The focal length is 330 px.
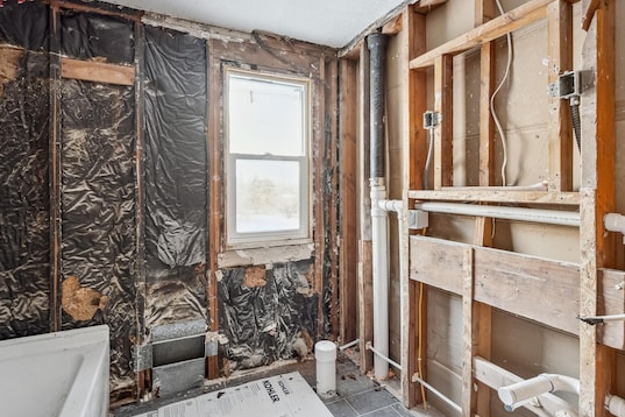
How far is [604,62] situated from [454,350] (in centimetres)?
145

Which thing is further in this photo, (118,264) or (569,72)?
(118,264)

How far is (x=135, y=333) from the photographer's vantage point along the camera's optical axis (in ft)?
6.39

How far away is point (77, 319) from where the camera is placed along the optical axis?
5.94ft

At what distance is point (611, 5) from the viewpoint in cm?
110

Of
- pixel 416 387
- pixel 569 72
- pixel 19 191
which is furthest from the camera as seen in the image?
pixel 416 387

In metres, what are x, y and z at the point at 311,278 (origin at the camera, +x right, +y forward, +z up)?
(-0.02, 2.49, -0.52)

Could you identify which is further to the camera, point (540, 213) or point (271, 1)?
point (271, 1)

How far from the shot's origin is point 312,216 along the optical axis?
247 centimetres

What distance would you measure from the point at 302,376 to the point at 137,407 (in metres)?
1.00

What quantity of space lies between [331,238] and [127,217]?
4.66ft

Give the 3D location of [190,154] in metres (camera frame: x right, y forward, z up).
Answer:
(-0.79, 2.05, 0.35)

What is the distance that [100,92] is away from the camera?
1807 millimetres

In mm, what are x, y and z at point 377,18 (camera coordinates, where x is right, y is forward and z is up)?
(413, 2059, 1222)

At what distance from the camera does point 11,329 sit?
166 cm

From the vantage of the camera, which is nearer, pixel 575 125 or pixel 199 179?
pixel 575 125

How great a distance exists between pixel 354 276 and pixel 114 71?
7.11ft

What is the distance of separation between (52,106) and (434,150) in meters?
2.08

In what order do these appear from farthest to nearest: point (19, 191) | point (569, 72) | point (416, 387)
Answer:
point (416, 387), point (19, 191), point (569, 72)

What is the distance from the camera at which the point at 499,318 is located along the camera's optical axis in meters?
1.60

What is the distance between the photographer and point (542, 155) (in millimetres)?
1384

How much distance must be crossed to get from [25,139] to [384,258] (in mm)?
2178

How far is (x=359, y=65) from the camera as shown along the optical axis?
2.51 meters
